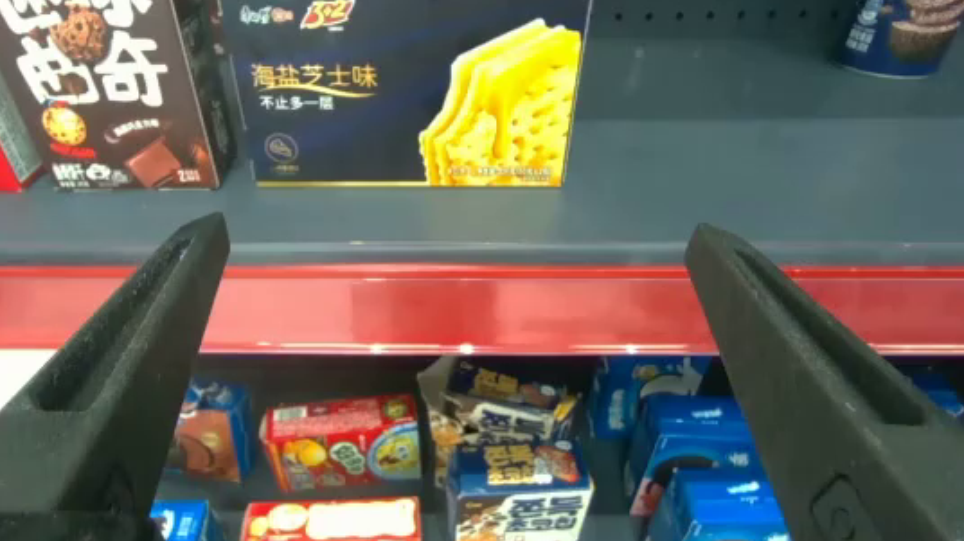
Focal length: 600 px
<question>Length of the orange box seen at (x=335, y=443) (longest side) (centimeters)?</question>
<answer>Roughly 14.7 cm.</answer>
<question>Please determine how far apart the cracker box seen at (x=351, y=536) and the orange box seen at (x=335, y=443) are. [centimeters]</question>
<answer>Somewhere around 9.2 cm.</answer>
<question>How far back from the lens is the cracker box seen at (x=351, y=536) (centimeters)?</question>
<answer>Roughly 49.3 cm.</answer>
